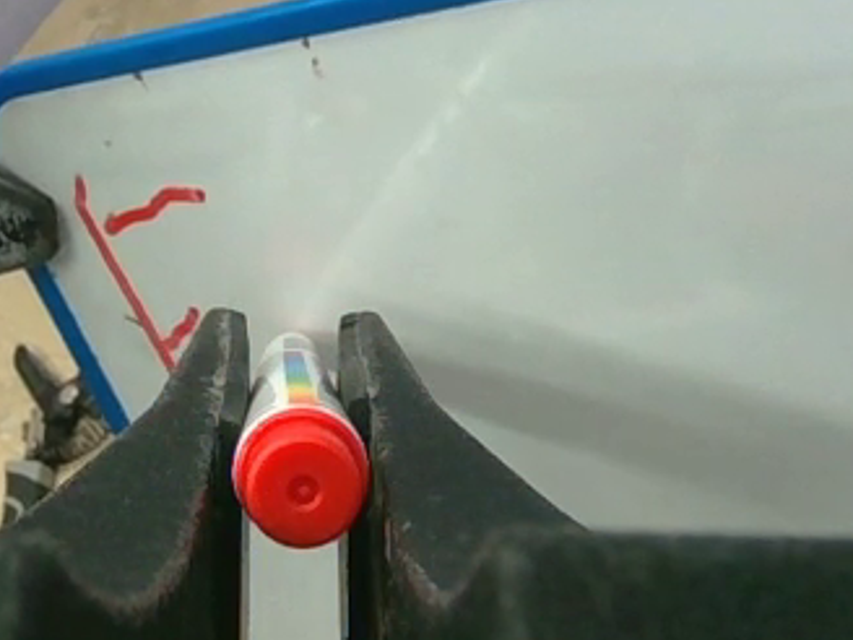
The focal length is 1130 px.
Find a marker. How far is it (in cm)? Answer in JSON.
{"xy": [300, 448], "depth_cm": 9.4}
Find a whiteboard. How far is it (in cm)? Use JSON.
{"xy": [843, 193], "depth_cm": 15.1}
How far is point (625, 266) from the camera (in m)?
0.172
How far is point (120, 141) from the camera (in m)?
0.204
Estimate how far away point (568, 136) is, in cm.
16.4
